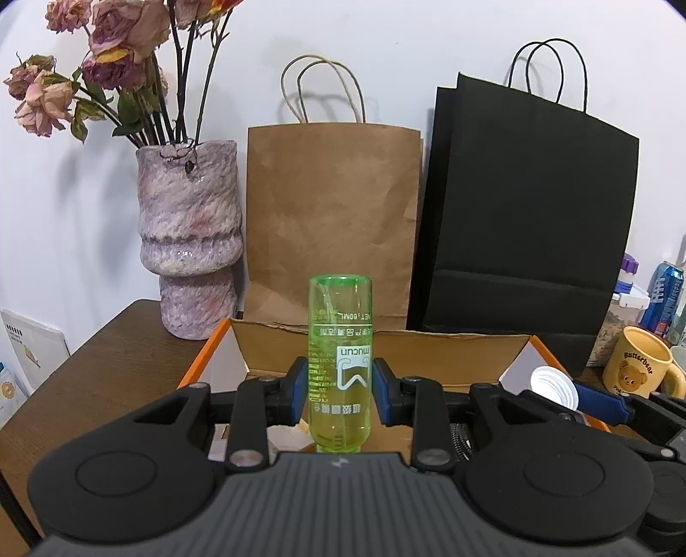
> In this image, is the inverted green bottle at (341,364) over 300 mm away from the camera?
Nope.
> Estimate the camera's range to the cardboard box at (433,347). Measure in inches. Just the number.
12
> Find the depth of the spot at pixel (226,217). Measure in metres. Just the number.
0.34
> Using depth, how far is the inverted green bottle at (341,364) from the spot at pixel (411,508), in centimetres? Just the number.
9
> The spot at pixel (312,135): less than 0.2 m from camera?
Nope.
